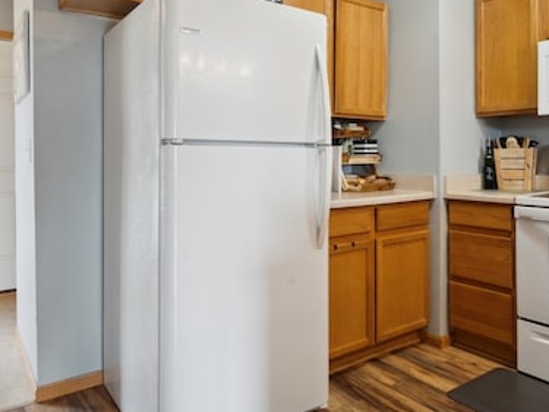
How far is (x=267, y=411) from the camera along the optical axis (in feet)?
5.83

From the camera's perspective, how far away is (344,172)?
3.00 metres

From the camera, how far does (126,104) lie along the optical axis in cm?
175

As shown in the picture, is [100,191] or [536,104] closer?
[100,191]

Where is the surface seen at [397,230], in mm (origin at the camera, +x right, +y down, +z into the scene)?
(683, 133, 2561)

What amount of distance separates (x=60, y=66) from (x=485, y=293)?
99.3 inches

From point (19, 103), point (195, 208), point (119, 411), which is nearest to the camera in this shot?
point (195, 208)

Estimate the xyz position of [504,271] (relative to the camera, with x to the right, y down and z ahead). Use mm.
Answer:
(1210, 341, 2491)

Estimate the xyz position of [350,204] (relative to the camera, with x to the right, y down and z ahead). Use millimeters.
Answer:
(372, -13, 2236)

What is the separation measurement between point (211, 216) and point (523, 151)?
2.10m

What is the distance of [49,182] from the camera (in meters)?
1.95

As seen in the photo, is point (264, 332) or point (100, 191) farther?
point (100, 191)

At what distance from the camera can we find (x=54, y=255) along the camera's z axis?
2.00 m

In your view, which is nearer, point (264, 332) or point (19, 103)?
point (264, 332)

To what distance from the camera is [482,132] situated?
9.70 ft

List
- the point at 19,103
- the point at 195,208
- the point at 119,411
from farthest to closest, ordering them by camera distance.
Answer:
the point at 19,103
the point at 119,411
the point at 195,208

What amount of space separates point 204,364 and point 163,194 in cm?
62

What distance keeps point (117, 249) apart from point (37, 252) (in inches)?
16.2

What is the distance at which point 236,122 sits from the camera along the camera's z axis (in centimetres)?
158

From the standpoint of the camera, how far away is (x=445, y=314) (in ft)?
9.05

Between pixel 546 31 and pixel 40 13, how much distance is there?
2666mm

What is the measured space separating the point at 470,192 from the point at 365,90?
0.88 metres

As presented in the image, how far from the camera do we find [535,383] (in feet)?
7.58
